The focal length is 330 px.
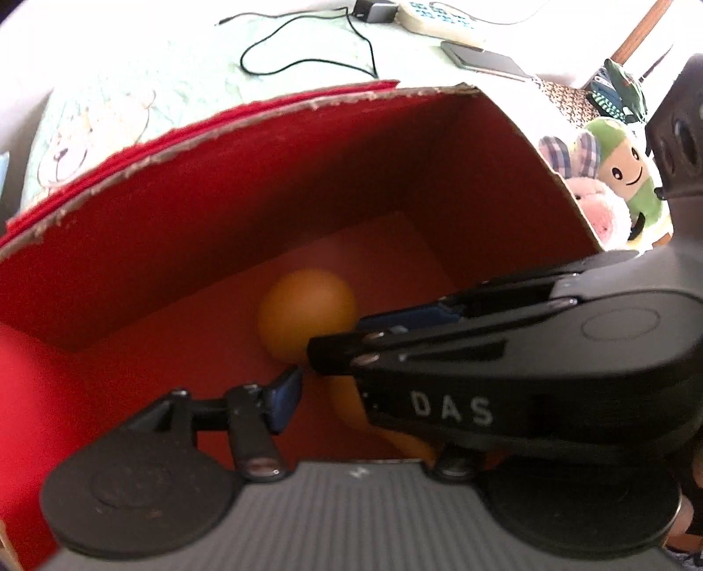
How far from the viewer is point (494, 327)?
8.0 centimetres

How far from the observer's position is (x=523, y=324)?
0.077 m

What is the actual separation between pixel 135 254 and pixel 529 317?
0.535 ft

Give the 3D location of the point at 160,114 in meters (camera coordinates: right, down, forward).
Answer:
(-0.205, -0.180, 0.250)

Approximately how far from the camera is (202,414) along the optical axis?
92 mm

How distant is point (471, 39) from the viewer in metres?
0.418

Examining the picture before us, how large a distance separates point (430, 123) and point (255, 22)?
0.390m

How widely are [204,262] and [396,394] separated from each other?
149mm

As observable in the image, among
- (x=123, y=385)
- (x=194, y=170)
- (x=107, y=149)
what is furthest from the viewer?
(x=107, y=149)

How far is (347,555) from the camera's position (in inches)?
1.49

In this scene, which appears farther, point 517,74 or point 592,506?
point 517,74

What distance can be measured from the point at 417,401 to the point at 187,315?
0.179m

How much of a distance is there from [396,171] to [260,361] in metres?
0.149

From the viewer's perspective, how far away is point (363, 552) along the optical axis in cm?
3.9

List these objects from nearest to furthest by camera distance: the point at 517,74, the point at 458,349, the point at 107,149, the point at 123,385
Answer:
the point at 458,349, the point at 123,385, the point at 107,149, the point at 517,74

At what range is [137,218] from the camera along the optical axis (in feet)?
0.367

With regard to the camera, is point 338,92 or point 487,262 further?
point 487,262

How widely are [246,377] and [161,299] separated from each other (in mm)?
75

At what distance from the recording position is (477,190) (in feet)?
0.623

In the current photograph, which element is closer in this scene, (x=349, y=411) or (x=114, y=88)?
(x=349, y=411)

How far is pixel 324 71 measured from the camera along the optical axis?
1.043ft

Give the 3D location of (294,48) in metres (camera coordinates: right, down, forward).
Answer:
(-0.087, -0.308, 0.326)

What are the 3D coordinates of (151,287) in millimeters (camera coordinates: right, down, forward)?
(-124, -2, 164)
